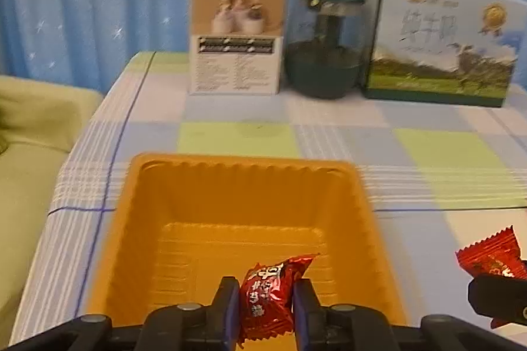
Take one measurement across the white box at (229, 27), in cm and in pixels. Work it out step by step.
Physical size ≈ 13.3 cm
Edge pixels: (189, 26), (283, 29)
Size in pixels = √((283 - 189)² + (29 - 26)²) = 94 px
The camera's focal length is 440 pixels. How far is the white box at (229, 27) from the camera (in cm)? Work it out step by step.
Depth = focal length × physical size / size in pixels = 440 × 13.3 / 94 = 62.3 cm
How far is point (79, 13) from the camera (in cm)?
103.9
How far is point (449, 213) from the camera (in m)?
0.470
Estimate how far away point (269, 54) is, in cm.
62.6
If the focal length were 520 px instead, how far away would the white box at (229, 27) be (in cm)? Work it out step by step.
Depth = focal length × physical size / size in pixels = 520 × 13.3 / 94 = 73.6 cm
